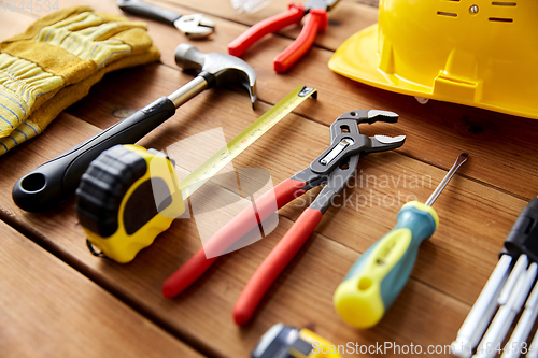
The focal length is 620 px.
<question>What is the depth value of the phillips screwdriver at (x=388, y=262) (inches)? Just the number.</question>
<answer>15.8</answer>
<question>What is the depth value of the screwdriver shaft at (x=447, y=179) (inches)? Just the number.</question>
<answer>19.8</answer>
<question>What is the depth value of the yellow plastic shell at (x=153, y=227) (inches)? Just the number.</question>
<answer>18.0</answer>
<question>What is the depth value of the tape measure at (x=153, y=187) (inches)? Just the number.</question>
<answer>17.2</answer>
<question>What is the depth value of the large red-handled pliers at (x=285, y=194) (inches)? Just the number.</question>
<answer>18.7</answer>
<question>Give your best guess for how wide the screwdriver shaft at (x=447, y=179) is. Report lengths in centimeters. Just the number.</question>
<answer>0.5</answer>
